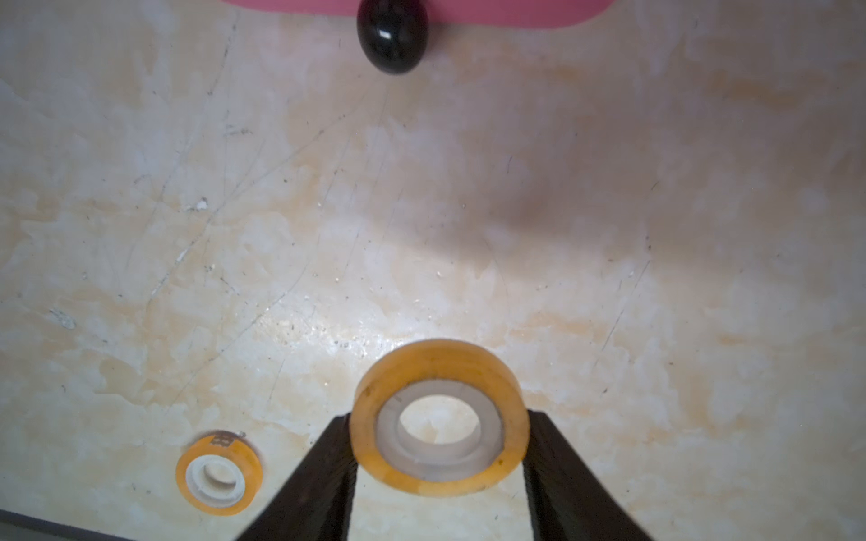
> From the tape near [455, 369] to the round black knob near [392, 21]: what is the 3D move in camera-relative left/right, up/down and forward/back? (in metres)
left: 0.023 m; up: 0.122 m; forward: 0.045 m
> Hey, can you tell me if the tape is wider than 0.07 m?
no
